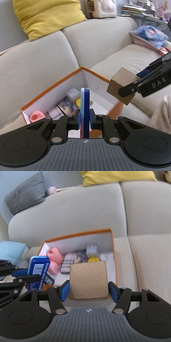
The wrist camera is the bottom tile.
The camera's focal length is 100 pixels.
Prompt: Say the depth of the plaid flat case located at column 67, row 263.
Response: 16.8 inches

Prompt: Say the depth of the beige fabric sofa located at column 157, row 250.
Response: 14.1 inches

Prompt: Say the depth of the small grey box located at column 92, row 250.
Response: 14.9 inches

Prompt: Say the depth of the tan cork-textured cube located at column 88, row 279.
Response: 4.9 inches

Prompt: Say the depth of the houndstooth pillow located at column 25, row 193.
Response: 18.2 inches

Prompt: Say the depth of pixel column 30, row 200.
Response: 19.0 inches

